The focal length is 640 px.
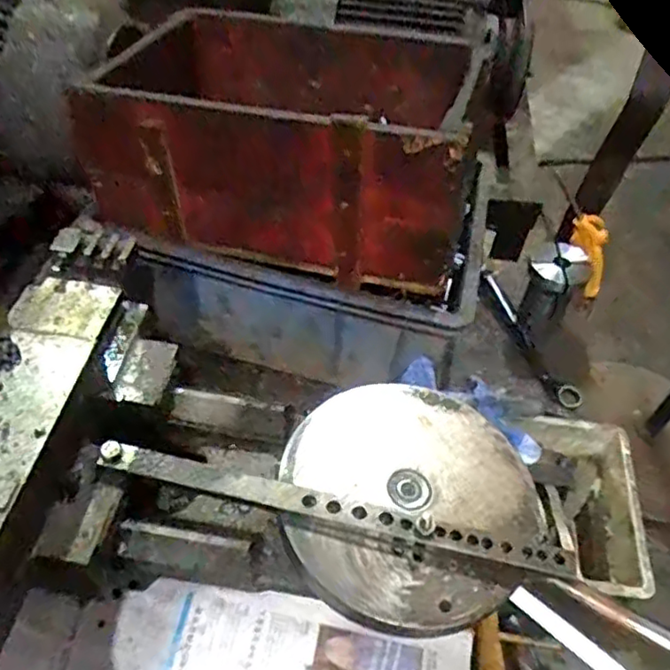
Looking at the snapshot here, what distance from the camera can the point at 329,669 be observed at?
48.3 centimetres

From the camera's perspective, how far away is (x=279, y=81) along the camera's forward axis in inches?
31.31

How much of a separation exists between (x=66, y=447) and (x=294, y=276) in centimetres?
26.6

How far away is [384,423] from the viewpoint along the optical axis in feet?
1.671

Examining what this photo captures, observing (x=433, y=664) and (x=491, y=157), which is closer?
(x=433, y=664)

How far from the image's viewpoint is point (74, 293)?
0.553 metres

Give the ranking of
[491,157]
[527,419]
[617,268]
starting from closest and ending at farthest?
[527,419] → [491,157] → [617,268]

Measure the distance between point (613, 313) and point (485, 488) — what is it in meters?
1.823

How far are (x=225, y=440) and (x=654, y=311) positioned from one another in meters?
2.016

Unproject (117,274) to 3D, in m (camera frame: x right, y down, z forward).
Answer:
(-0.193, -0.054, 0.564)

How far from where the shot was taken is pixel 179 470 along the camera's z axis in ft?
1.504

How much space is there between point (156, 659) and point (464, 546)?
25.4 cm

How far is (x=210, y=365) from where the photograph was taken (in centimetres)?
72.5

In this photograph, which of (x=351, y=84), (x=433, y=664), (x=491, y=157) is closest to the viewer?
(x=433, y=664)

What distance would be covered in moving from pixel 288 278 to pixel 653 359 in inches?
76.13

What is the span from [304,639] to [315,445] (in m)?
0.153

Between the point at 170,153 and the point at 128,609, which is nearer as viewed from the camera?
the point at 128,609

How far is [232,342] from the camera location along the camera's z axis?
0.694 meters

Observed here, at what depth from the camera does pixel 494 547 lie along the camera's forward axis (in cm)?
43.3

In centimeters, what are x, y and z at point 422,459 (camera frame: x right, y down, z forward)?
(6.8, 9.7, 49.6)

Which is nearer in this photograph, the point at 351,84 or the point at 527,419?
the point at 527,419

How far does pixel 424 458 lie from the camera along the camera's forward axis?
497 mm

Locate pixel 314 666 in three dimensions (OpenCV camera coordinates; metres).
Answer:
(-0.016, 0.253, 0.483)
